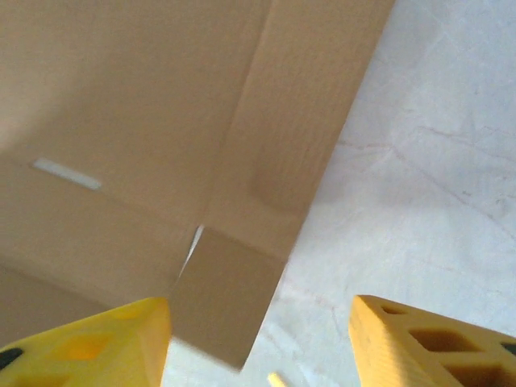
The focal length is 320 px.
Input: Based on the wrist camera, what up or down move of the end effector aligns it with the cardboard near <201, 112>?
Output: 4.0 cm up
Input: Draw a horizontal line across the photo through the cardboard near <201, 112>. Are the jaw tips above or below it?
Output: Below
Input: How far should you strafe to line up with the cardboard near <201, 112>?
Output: 2.7 cm left
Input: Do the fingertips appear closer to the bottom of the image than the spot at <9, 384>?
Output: No
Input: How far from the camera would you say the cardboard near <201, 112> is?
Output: About 15.3 cm
